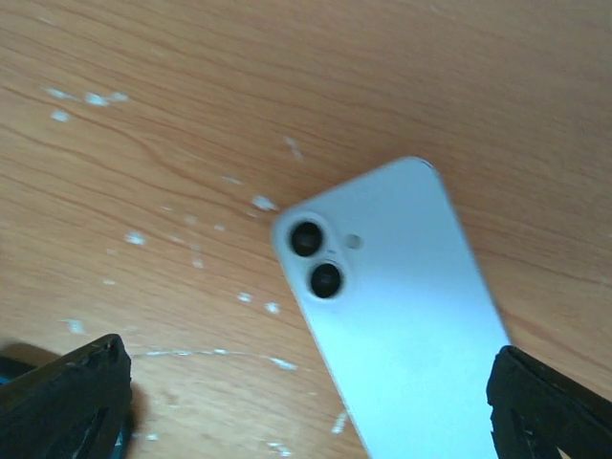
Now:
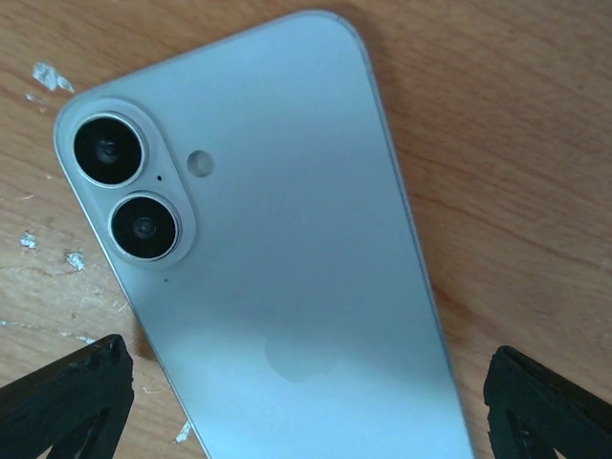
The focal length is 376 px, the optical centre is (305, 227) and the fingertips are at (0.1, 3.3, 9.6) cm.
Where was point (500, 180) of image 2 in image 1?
[523, 234]
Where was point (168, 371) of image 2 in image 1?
[335, 374]
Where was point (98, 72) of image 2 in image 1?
[290, 198]
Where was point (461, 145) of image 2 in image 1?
[497, 217]
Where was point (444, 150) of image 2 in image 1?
[487, 221]
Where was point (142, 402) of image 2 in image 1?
[311, 404]
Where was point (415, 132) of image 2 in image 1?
[469, 212]
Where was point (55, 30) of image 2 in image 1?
[267, 178]
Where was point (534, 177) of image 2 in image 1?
[544, 231]
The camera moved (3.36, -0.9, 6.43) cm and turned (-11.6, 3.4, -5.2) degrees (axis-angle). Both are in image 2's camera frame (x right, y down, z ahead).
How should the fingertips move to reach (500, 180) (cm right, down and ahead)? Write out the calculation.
Same point in image 1: (523, 234)
Lens distortion: small
Corrected for the turn = (523, 234) rotated by (11.6, -3.4, 5.2) degrees = (498, 177)
Parallax in y = 177 - 180 = -3 px, too small to triangulate
Depth by eye ≈ 9.2 cm
Right of the camera = (x - centre x) * depth / focal length = (500 - 305) * 9.2 / 376 = 4.8 cm
Down from the camera = (y - centre y) * depth / focal length = (180 - 227) * 9.2 / 376 = -1.1 cm
From the fingertips = (right, down, depth) - fingertips = (4.8, -1.1, 9.2) - (0.1, 3.3, 9.6) = (4.7, -4.4, -0.4) cm
Between the fingers? no
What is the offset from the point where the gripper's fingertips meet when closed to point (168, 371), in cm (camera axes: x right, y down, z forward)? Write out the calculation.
Same point in image 1: (335, 374)
Lens distortion: small
Corrected for the turn = (335, 374) rotated by (11.6, -3.4, 5.2) degrees = (302, 292)
Parallax in x = 302 - 168 = 134 px
Pixels from centre = 302 - 305 = -3 px
Depth = (focal length * move right - pixels from centre * move ahead) / parallax = (376 * 3.36 - (-3) * 6.43) / 134 = (1263.36 - (-19.29)) / 134 = 1282.65 / 134 = 9.6 cm
Right of the camera = (x - centre x) * depth / focal length = (168 - 305) * 9.6 / 376 = -3.5 cm
Down from the camera = (y - centre y) * depth / focal length = (371 - 227) * 9.6 / 376 = 3.7 cm
From the fingertips = (right, down, depth) - fingertips = (-3.5, 3.7, 9.6) - (0.1, 3.3, 9.6) = (-3.6, 0.4, 0.0) cm
Between the fingers? maybe
